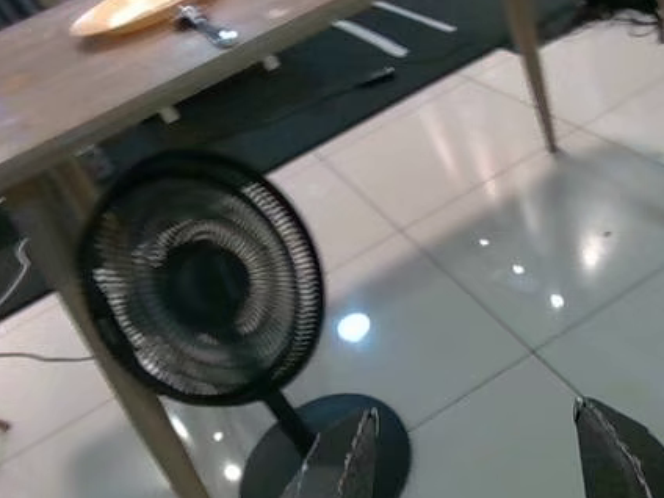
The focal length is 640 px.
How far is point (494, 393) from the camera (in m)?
1.113
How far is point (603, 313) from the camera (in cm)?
116.4
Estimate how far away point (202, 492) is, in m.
0.909
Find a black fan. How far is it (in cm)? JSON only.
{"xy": [201, 281], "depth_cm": 79.0}
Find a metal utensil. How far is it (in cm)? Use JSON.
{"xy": [209, 27], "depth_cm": 64.9}
